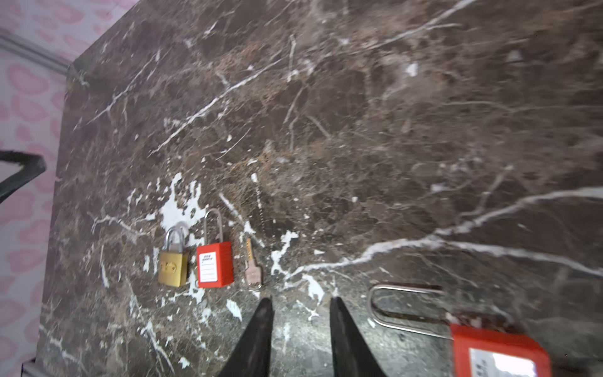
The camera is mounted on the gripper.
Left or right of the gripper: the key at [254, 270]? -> left
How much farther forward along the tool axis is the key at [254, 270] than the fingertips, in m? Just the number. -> 0.112
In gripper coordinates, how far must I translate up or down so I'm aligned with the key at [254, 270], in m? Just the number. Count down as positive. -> 0.094
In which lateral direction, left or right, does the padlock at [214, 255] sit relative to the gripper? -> left
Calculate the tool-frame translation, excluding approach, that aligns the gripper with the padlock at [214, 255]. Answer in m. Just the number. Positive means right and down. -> (-0.096, 0.085)
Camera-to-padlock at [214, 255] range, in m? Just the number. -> 0.242
